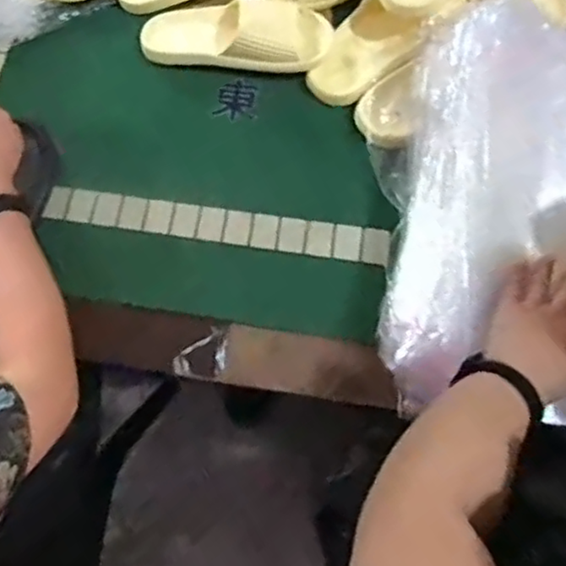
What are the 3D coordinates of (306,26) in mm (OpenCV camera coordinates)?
(29, -311, 749)

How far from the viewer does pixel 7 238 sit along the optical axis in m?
0.624

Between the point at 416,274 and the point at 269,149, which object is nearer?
the point at 416,274

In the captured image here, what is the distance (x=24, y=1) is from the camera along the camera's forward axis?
0.752 meters

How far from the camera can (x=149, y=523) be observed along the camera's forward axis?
132.5 centimetres

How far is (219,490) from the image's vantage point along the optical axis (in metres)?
1.343

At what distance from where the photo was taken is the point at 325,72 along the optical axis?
74.0 centimetres

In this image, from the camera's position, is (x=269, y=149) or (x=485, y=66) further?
(x=269, y=149)

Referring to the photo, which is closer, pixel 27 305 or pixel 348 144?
pixel 27 305

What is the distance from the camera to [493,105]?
25.08 inches

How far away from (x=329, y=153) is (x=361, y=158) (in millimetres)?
37

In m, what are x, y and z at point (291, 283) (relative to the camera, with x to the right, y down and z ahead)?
(0.008, -0.005, 0.732)

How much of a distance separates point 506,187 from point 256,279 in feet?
0.910

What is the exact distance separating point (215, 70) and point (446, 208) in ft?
1.056

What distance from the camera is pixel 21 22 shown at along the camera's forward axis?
754 millimetres

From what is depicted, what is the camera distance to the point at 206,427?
134.5 cm

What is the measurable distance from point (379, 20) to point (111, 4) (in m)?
0.344

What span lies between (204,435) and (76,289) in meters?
0.673

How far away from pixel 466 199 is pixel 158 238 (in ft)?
1.087

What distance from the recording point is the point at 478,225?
0.633m

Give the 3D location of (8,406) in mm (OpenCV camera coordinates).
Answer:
(-219, 92, 546)
